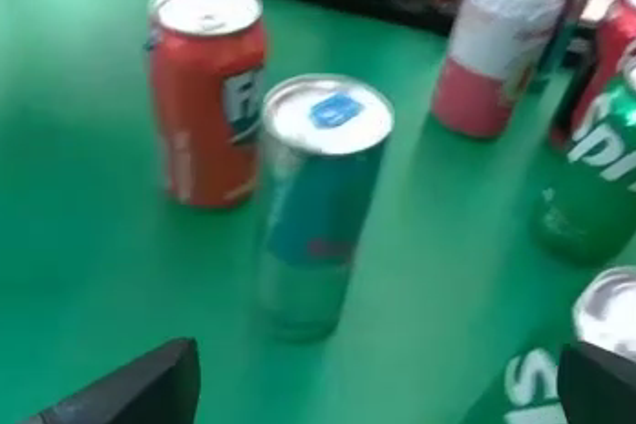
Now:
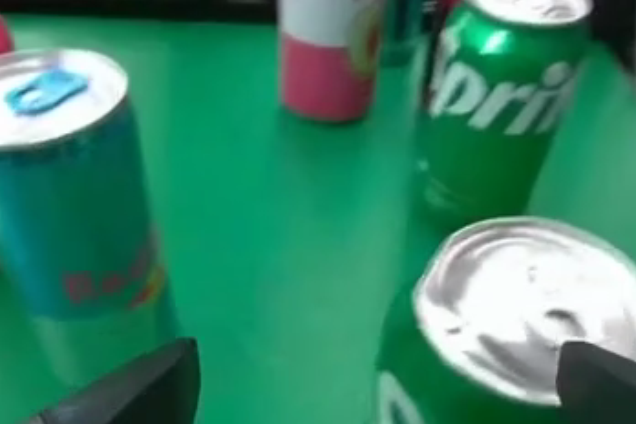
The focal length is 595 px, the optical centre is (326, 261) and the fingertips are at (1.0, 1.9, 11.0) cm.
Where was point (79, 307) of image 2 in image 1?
[307, 260]
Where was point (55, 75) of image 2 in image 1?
[342, 100]
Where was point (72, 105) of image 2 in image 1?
[352, 125]
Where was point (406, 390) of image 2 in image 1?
[552, 363]
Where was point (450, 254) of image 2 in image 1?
[597, 285]
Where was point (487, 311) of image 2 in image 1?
[622, 328]
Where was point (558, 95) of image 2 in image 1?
out of view
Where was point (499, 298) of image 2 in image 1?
[630, 321]
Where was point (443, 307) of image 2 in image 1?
[595, 320]
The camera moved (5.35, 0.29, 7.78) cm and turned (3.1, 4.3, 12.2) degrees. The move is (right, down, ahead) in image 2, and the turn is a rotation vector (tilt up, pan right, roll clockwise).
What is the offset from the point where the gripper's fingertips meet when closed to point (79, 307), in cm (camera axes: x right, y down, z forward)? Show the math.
Match in image 1: (307, 260)
Lens distortion: small
With the camera's turn undone = (307, 260) rotated by (-3.1, -4.3, -12.2) degrees = (266, 301)
Shift in x = 266 − 79 = 187 px
Pixels from centre = 266 − 326 = -60 px
Depth = (focal length × move right − pixels from centre × move ahead) / shift = (595 × 5.35 − (-60) × 7.78) / 187 = (3183.25 − (-466.8)) / 187 = 3650.05 / 187 = 19.5 cm
Right of the camera = (x − centre x) × depth / focal length = (79 − 326) × 19.5 / 595 = -8.1 cm
Down from the camera = (y − centre y) × depth / focal length = (307 − 261) × 19.5 / 595 = 1.5 cm
From the fingertips = (right, down, depth) − fingertips = (-8.1, 1.5, 19.5) − (1.0, 1.9, 11.0) = (-9.1, -0.4, 8.5) cm
Would the fingertips close on that exact spot? no
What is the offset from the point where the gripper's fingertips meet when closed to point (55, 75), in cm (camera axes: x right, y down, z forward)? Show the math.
Match in image 1: (342, 100)
Lens distortion: small
With the camera's turn undone = (342, 100) rotated by (-3.1, -4.3, -12.2) degrees = (267, 138)
Shift in x = 267 − 55 = 212 px
Pixels from centre = 267 − 326 = -59 px
Depth = (focal length × move right − pixels from centre × move ahead) / shift = (595 × 5.35 − (-59) × 7.78) / 212 = (3183.25 − (-459.02)) / 212 = 3642.27 / 212 = 17.2 cm
Right of the camera = (x − centre x) × depth / focal length = (55 − 326) × 17.2 / 595 = -7.8 cm
Down from the camera = (y − centre y) × depth / focal length = (75 − 261) × 17.2 / 595 = -5.4 cm
From the fingertips = (right, down, depth) − fingertips = (-7.8, -5.4, 17.2) − (1.0, 1.9, 11.0) = (-8.8, -7.3, 6.2) cm
Would the fingertips close on that exact spot? no
